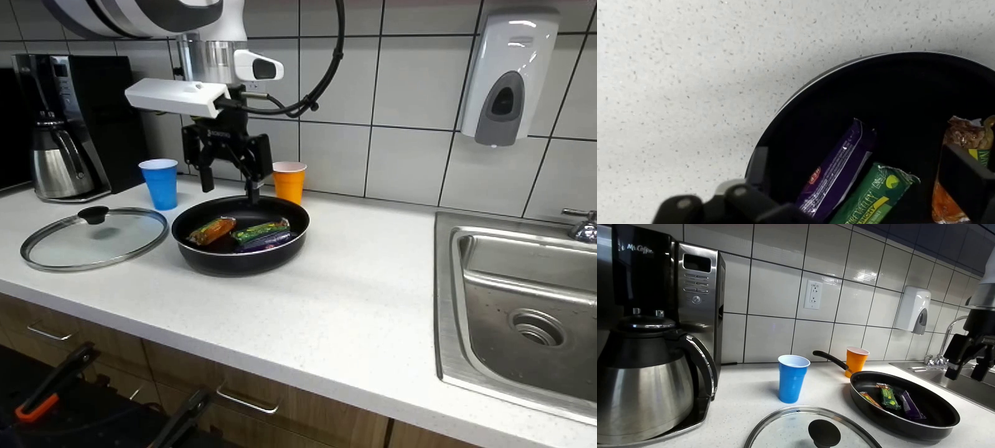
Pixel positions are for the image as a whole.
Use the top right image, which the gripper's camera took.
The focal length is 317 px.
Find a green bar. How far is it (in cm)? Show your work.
Location: (875, 196)
Endpoints: (856, 189), (887, 212)
Apparent span = √((887 - 856)² + (212 - 189)²) = 39 px
True span ≈ 4.1 cm
Distance = focal length × true span / apparent span = 317 × 4.1 / 39 = 33.3 cm
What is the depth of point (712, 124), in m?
0.319
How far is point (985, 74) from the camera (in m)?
0.249
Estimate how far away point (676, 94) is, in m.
0.306
